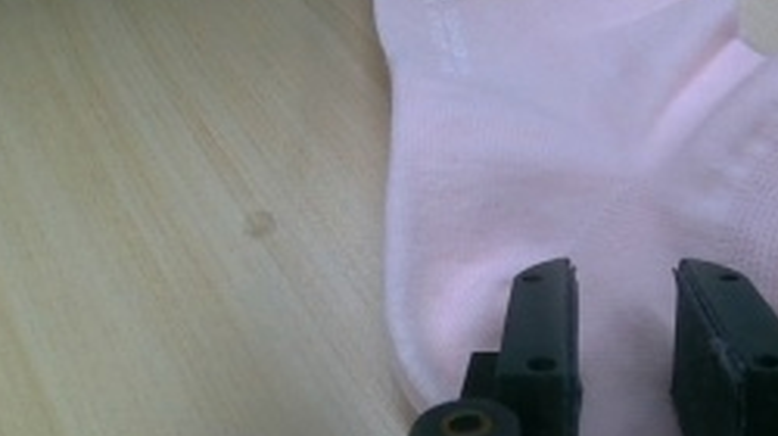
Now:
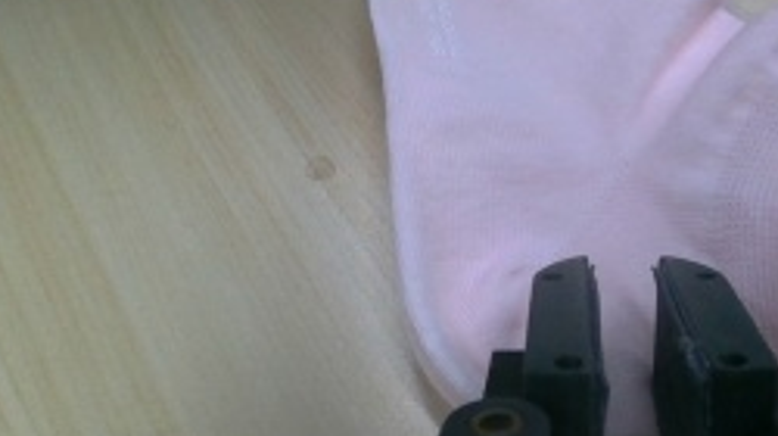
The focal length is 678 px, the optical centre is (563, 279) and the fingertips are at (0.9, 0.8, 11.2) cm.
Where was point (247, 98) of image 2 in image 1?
[181, 147]
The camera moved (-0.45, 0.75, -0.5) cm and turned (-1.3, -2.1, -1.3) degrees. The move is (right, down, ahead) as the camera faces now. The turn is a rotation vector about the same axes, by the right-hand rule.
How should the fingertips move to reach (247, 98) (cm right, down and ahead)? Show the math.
Same point in image 1: (181, 147)
Lens distortion: small
Without the rotation = (181, 147) rotated by (1.3, 2.1, 1.3) degrees = (215, 125)
Parallax in x = 215 − 247 = -32 px
Pixels from centre = 215 − 563 = -348 px
Depth = (focal length × move right − pixels from centre × move ahead) ÷ parallax = (678 × (-0.45) − (-348) × (-0.5)) ÷ (-32) = (-305.1 − 174) ÷ (-32) = -479.1 ÷ (-32) = 15.0 cm
Right of the camera = (x − centre x) × depth ÷ focal length = (247 − 563) × 15.0 ÷ 678 = -7.0 cm
Down from the camera = (y − centre y) × depth ÷ focal length = (98 − 279) × 15.0 ÷ 678 = -4.0 cm
Offset = (right, down, depth) − fingertips = (-7.0, -4.0, 15.0) − (0.9, 0.8, 11.2) = (-7.9, -4.8, 3.8) cm
Would closing now pinch that exact spot? no
